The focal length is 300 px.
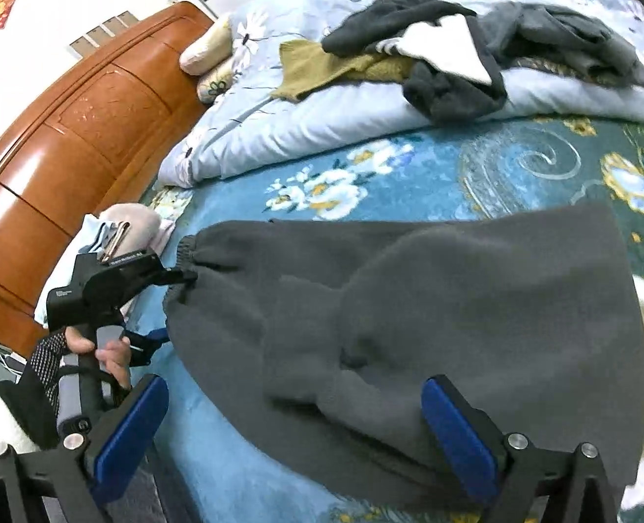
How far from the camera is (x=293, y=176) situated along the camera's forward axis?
0.477 meters

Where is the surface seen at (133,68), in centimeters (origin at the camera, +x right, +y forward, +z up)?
(-75.4, 89.9, 84.8)

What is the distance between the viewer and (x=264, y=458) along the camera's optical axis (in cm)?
22.0

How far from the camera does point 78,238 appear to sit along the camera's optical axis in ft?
1.592

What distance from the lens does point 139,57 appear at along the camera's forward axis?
3.009 ft

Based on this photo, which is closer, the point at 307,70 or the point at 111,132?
the point at 307,70

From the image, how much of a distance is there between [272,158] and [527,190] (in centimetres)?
40.5

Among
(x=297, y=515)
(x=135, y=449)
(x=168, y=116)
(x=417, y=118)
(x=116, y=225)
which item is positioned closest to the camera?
(x=135, y=449)

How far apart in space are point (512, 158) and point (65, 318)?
48.1 cm

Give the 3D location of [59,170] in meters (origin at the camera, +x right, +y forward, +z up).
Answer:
(-0.864, 0.702, 0.340)

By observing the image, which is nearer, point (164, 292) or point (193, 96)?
point (164, 292)

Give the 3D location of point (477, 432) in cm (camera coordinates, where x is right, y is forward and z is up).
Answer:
(4.6, 6.9, -4.7)

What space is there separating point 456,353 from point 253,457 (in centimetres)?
19.7

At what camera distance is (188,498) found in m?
0.220

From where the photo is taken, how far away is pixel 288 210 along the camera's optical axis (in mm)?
424

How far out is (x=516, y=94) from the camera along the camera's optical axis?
10.82 inches

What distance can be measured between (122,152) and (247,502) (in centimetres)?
116.0

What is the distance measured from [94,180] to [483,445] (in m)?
1.177

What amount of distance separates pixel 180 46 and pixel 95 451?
1.593 meters

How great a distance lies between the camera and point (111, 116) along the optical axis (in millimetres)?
848

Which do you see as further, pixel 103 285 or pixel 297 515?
pixel 103 285

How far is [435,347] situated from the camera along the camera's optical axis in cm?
15.6

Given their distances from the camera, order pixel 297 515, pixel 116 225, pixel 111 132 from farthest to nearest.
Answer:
1. pixel 111 132
2. pixel 116 225
3. pixel 297 515
